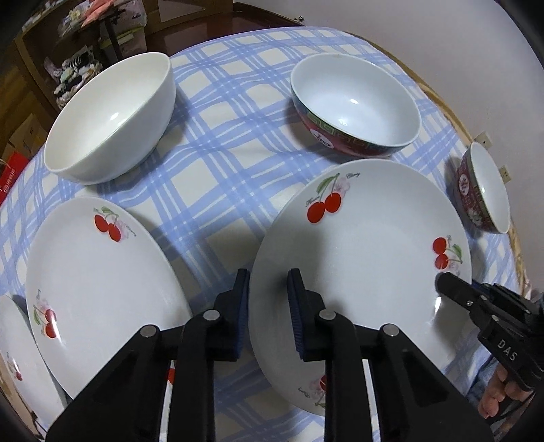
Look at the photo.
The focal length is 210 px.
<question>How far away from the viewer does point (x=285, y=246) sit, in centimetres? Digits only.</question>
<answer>12.2</answer>
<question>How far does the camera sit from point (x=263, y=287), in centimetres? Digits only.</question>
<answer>11.0</answer>
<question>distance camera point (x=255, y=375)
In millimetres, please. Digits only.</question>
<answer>114</answer>
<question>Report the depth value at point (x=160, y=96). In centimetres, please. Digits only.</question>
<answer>10.7</answer>
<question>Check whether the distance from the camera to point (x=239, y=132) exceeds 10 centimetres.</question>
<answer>Yes.</answer>
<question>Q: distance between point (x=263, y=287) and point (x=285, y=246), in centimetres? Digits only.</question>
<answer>2.7</answer>
